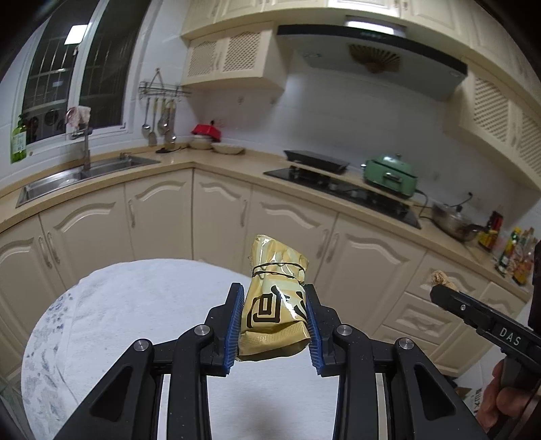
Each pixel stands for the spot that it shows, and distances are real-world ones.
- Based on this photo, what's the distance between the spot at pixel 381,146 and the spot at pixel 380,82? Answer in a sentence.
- A straight line from the spot at pixel 381,146 to the spot at pixel 380,82 would be 43.5 centimeters long.
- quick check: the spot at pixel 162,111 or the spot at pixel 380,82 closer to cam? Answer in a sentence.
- Weighing the spot at pixel 162,111 against the spot at pixel 380,82 for camera distance, the nearer is the spot at pixel 380,82.
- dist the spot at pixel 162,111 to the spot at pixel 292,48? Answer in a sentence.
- Measured in 3D, the distance from the spot at pixel 162,111 to the spot at pixel 292,48 is 108.4 centimeters.
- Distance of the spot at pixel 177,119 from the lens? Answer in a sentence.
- The z-distance from the camera to the spot at pixel 177,119 is 143.9 centimeters.
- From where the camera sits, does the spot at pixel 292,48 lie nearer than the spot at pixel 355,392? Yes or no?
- No
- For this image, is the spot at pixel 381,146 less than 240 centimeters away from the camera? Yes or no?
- Yes
